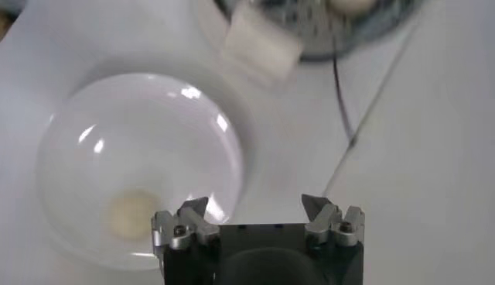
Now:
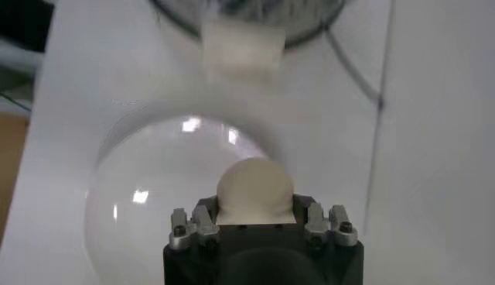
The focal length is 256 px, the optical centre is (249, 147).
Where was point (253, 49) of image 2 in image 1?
[273, 49]
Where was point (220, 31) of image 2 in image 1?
[252, 20]
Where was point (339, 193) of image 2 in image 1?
[288, 202]
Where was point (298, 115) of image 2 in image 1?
[282, 121]
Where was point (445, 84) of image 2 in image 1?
[408, 147]
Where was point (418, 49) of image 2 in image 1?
[400, 109]
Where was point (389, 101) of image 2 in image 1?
[360, 141]
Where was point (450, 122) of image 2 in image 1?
[399, 179]
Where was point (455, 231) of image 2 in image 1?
[365, 269]
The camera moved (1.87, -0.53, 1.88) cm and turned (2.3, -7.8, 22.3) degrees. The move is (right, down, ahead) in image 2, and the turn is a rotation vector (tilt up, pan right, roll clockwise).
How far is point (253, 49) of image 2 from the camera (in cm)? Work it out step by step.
In image 1: (273, 49)
Lens distortion: small
Corrected for the turn = (273, 49) rotated by (-2.3, 7.8, -22.3) degrees = (270, 51)
Shift in x = 270 − 253 = 17 px
Pixels from centre = 270 − 249 = 21 px
Depth = (focal length × move right − pixels from centre × move ahead) ÷ shift = (256 × 1.87 − 21 × 1.88) ÷ 17 = (478.72 − 39.48) ÷ 17 = 439.24 ÷ 17 = 25.8 cm
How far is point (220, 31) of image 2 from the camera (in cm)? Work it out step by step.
In image 1: (252, 20)
Lens distortion: small
Corrected for the turn = (252, 20) rotated by (-2.3, 7.8, -22.3) degrees = (240, 34)
Shift in x = 240 − 220 = 20 px
Pixels from centre = 240 − 249 = -9 px
Depth = (focal length × move right − pixels from centre × move ahead) ÷ shift = (256 × 1.87 − (-9) × 1.88) ÷ 20 = (478.72 − (-16.92)) ÷ 20 = 495.64 ÷ 20 = 24.8 cm
